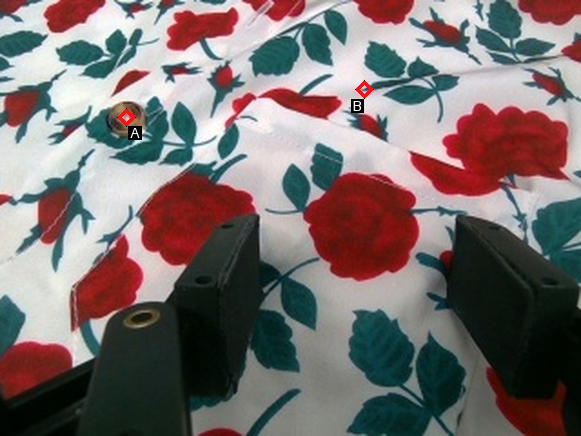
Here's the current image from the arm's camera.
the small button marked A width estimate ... 1.3 cm
